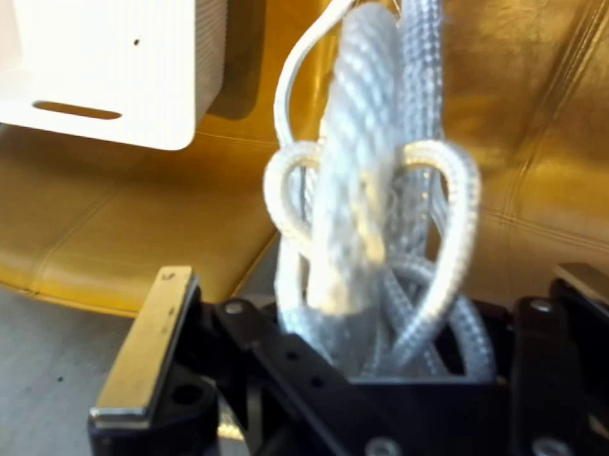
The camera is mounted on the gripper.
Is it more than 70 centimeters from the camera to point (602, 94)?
Nope.

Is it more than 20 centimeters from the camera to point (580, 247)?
Yep.

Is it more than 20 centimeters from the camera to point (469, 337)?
Nope.

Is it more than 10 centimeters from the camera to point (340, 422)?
Nope.

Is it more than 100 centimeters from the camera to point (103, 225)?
Nope.

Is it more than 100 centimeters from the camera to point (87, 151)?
Nope.

